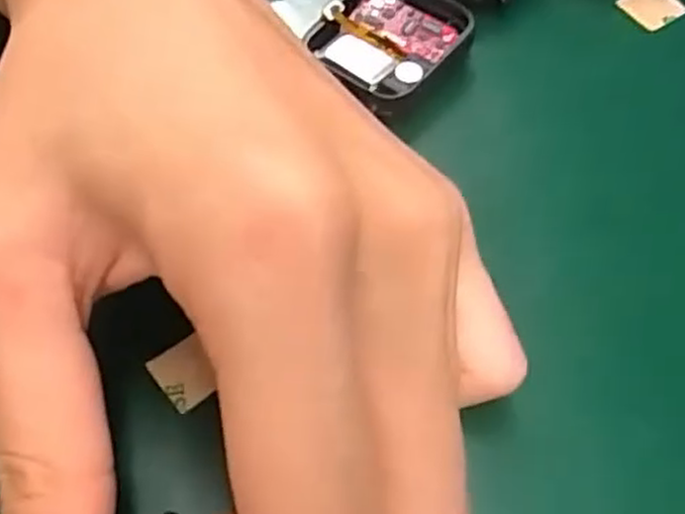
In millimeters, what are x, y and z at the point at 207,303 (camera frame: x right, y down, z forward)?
(-19, 7, 102)

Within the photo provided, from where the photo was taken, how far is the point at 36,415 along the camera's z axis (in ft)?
0.384

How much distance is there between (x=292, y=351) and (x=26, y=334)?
0.049 metres

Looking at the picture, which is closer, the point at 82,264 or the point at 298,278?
the point at 298,278

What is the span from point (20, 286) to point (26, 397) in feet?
0.060

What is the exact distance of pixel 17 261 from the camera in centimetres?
12.1

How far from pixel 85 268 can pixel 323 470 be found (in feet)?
0.183

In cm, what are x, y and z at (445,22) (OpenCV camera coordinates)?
(2.9, -6.6, 22.2)

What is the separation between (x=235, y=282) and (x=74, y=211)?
0.038 m

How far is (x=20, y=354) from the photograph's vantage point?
118mm

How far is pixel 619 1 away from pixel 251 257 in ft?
0.607

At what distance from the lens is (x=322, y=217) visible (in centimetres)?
10.1

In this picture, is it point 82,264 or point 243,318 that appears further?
point 82,264

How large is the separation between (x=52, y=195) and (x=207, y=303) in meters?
0.038

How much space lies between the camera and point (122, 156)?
0.115m

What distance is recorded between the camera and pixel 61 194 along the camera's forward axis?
12.1cm

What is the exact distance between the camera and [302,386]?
0.100 metres

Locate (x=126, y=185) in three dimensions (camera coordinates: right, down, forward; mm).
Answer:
(-33, -11, 115)

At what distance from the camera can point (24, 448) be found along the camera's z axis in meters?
0.115

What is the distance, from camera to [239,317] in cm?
10.0
